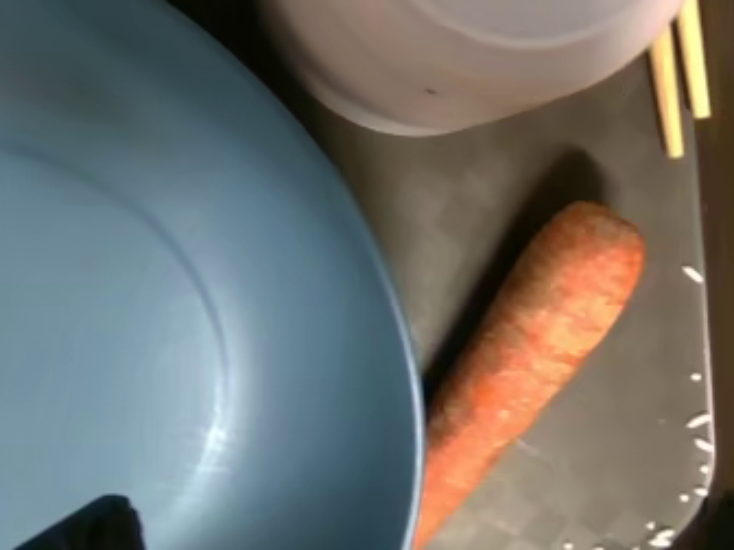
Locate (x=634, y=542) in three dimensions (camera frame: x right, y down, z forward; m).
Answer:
(0.082, 0.082, 0.211)

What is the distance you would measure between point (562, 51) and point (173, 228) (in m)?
0.111

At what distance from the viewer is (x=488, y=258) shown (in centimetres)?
18.3

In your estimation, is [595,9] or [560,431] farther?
[560,431]

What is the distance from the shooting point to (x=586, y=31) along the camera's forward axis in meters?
0.089

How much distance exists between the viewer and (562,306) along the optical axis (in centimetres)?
16.0

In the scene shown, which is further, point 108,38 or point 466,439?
point 466,439

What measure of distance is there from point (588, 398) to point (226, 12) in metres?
0.138

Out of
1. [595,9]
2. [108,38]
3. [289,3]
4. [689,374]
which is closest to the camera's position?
[595,9]

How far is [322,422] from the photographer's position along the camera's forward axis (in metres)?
0.172

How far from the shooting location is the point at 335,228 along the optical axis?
0.465 feet

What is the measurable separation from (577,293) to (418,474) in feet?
0.179

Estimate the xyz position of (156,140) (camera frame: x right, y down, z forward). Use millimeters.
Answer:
(-48, -31, 166)

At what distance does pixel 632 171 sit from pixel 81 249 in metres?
0.138

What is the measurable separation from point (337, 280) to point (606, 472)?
0.108m

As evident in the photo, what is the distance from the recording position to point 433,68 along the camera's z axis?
92 millimetres

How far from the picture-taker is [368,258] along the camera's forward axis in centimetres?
13.6

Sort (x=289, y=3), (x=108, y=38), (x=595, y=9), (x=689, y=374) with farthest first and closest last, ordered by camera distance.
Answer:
(x=689, y=374)
(x=108, y=38)
(x=289, y=3)
(x=595, y=9)

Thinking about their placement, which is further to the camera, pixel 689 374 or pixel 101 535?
pixel 689 374

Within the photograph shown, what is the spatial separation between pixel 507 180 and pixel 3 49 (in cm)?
11.8

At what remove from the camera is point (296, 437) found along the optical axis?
179 millimetres

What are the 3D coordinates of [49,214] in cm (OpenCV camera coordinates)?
(-7.3, -1.4, 17.0)

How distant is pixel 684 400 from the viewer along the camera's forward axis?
200mm
